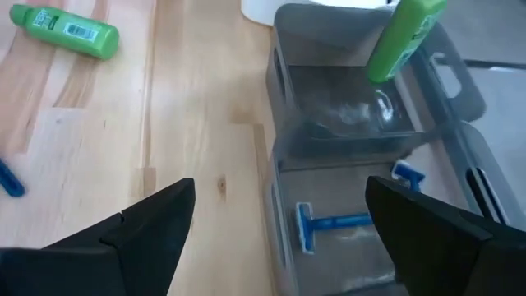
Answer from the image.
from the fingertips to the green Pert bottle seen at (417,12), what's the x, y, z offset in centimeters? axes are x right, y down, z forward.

9.2, -10.7, 6.6

